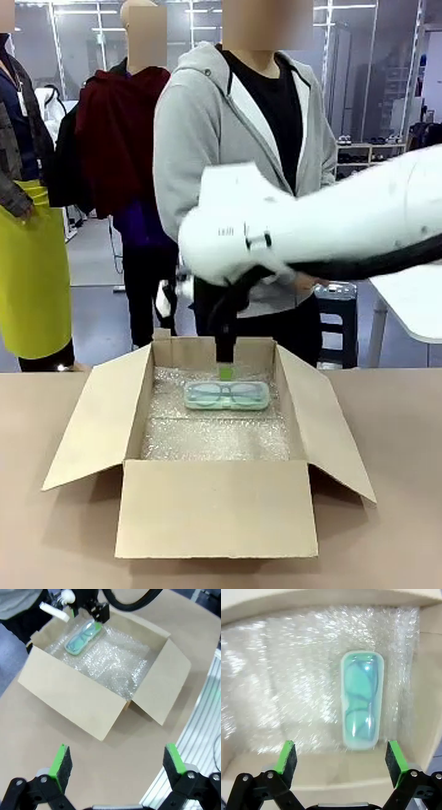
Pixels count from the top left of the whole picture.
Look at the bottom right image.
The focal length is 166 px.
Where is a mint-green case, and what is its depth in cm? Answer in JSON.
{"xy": [361, 699], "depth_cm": 23.7}
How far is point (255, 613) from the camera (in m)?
0.17
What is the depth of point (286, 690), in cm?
24.3
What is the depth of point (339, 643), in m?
0.22
